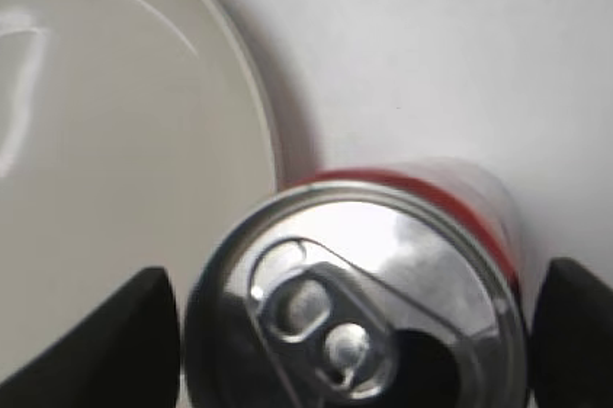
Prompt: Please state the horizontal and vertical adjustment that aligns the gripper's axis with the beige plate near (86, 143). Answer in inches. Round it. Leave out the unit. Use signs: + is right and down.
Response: [-4, 1]

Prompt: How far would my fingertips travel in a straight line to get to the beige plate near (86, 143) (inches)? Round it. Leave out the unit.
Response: 7

